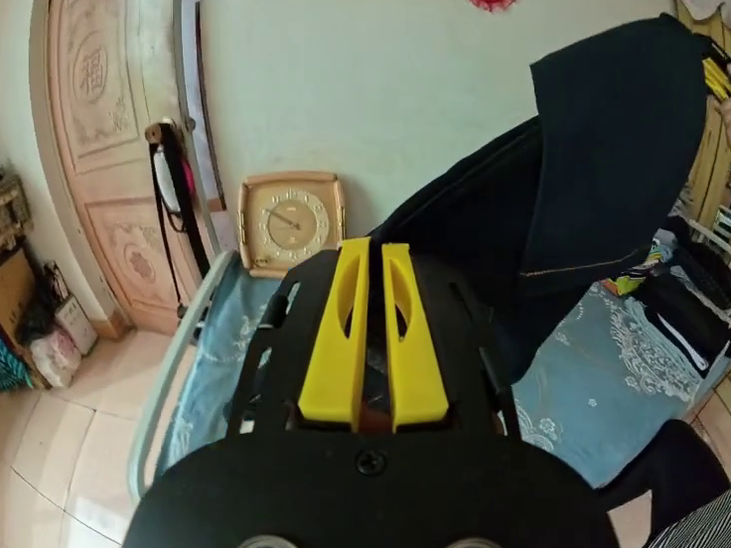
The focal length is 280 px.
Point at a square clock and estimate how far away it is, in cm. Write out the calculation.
Pixel: (291, 223)
Endpoints: (237, 228), (346, 221)
Span in the image = sqrt((346 - 237)^2 + (228 - 221)^2) = 109 px
Physical span: about 49.3 cm
Depth = focal length * physical span / span in the image = 280 * 49.3 / 109 = 126.6 cm
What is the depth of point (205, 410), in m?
0.626
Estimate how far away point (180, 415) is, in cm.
59.5
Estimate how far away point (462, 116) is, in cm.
112.0
